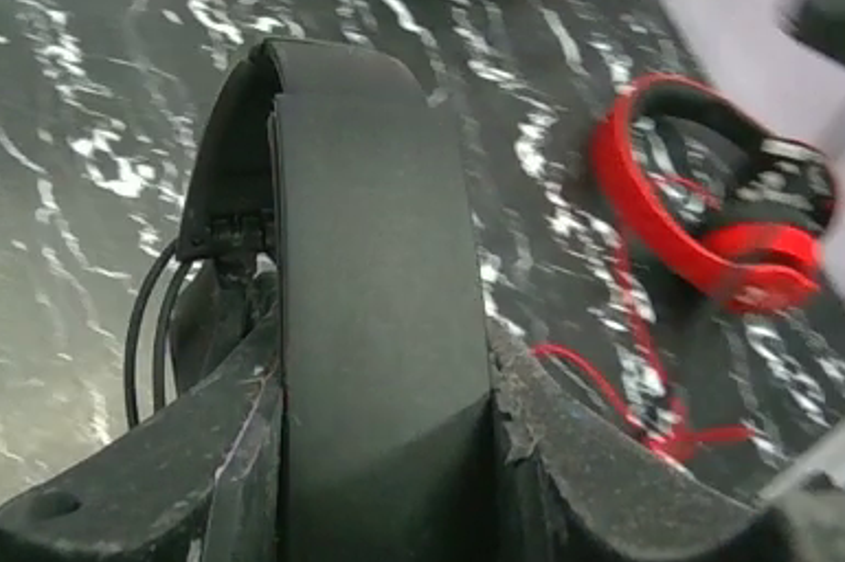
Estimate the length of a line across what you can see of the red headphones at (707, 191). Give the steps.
True size ≈ 17.4 cm
Opposite edges: (596, 128), (820, 255)
Apparent size = √((820 − 596)² + (255 − 128)²) = 257 px
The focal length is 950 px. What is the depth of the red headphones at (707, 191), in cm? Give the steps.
Depth = focal length × true size / apparent size = 950 × 17.4 / 257 = 64.3 cm
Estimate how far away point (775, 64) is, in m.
0.804
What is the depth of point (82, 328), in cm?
45.5
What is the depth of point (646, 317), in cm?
65.4
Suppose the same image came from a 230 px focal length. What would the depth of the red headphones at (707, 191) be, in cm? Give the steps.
Depth = focal length × true size / apparent size = 230 × 17.4 / 257 = 15.6 cm
